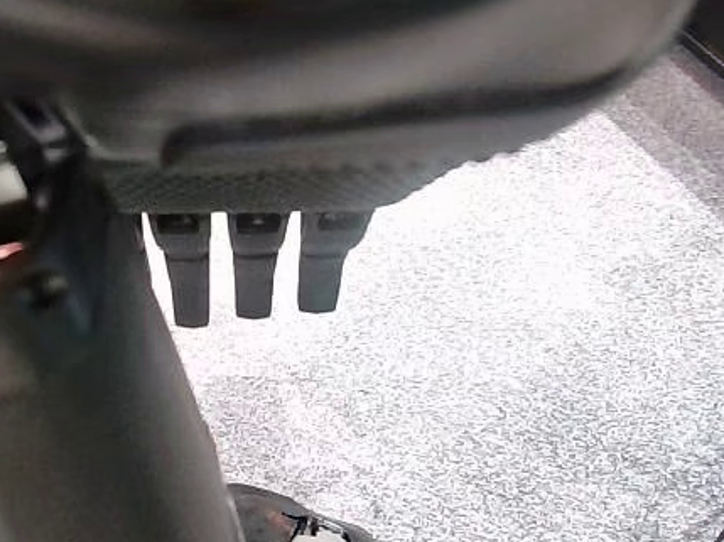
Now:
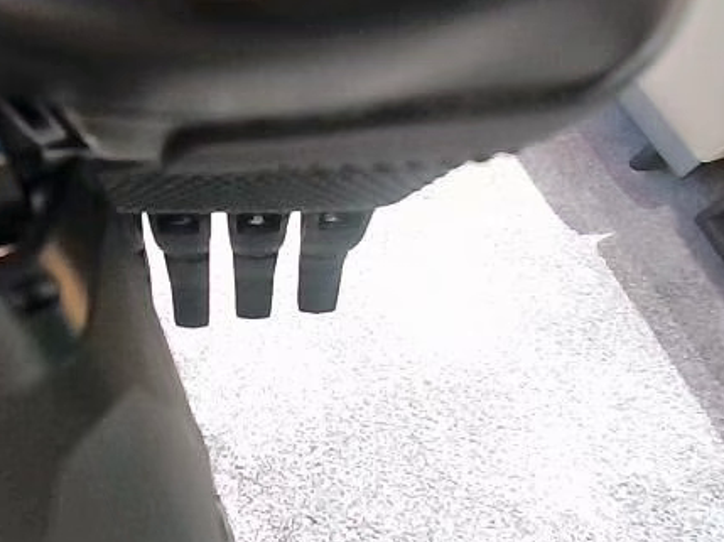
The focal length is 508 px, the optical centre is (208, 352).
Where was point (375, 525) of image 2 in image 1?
[417, 377]
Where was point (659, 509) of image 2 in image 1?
[649, 284]
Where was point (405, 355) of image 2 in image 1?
[404, 230]
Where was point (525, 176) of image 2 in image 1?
hidden
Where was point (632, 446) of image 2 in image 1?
[616, 239]
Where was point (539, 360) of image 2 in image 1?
[521, 192]
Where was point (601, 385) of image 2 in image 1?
[581, 194]
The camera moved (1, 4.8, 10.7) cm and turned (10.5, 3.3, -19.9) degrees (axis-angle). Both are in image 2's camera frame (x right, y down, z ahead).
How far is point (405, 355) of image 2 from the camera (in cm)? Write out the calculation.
Match in image 1: (404, 230)
Lens distortion: small
With the camera's turn undone = (404, 230) rotated by (-10.5, -3.3, 19.9) degrees = (382, 391)
Disparity in y = 391 - 355 = 36 px
Pixels from centre = 391 - 352 = 39 px
Depth = (focal length · move down - pixels from centre · move ahead) / disparity = (508 · 4.8 - 39 · 10.7) / 36 = (2438.4 - 417.3) / 36 = 2021.1 / 36 = 56.1 cm
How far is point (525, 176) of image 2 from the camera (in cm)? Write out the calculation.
Match in image 1: hidden, so can't triangulate
Depth ≈ 68.5 cm
